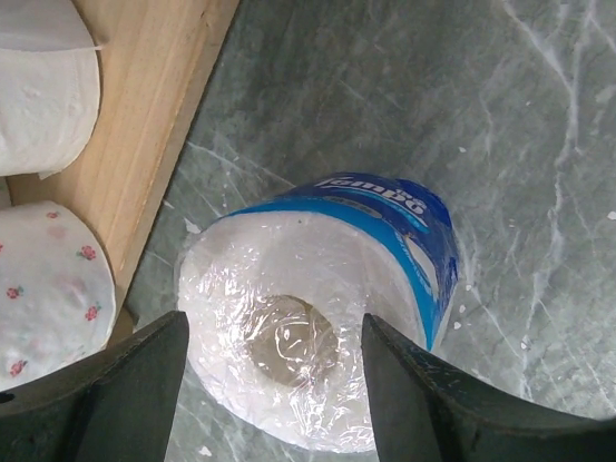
The axial distance from the jaws to the wooden board seen at (163, 43) is 13 cm.
The straight-line distance between the gripper tips and the plain white roll seen at (252, 258) is 3 cm.
I need to move sideways to line up with the wooden board seen at (163, 43), and the move is 6 cm to the left.
